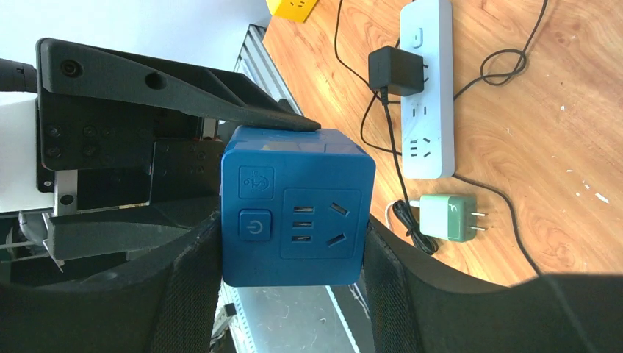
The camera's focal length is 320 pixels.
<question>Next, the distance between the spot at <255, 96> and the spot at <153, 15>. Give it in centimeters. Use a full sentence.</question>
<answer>The direct distance between the spot at <255, 96> and the spot at <153, 15> works out to 51.0 cm.</answer>
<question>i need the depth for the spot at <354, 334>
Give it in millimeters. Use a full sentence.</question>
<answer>The spot at <354, 334> lies at roughly 432 mm from the camera.</answer>
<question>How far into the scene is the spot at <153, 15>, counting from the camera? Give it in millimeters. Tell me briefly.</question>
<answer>The spot at <153, 15> is at a depth of 552 mm.</answer>
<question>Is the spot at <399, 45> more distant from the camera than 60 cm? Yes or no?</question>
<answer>No</answer>
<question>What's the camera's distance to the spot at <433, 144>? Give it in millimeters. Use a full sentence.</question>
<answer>The spot at <433, 144> lies at roughly 293 mm from the camera.</answer>
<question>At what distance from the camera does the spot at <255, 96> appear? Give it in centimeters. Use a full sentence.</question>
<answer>Looking through the camera, the spot at <255, 96> is about 17.2 cm away.</answer>
